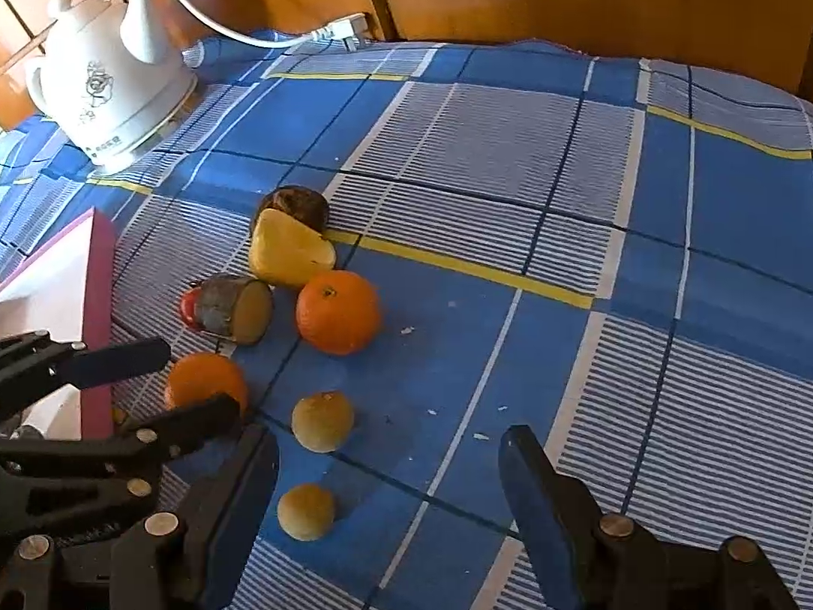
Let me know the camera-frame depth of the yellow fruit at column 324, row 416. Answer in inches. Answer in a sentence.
The yellow fruit at column 324, row 416 is at a depth of 7.3 in.
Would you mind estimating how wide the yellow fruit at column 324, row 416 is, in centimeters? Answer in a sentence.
A grasp on the yellow fruit at column 324, row 416 requires a jaw opening of about 2.6 cm.
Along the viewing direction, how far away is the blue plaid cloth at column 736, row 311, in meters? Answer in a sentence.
The blue plaid cloth at column 736, row 311 has a depth from the camera of 0.172 m.
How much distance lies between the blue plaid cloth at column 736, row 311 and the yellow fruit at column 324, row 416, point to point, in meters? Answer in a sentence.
The yellow fruit at column 324, row 416 lies at a distance from the blue plaid cloth at column 736, row 311 of about 0.196 m.
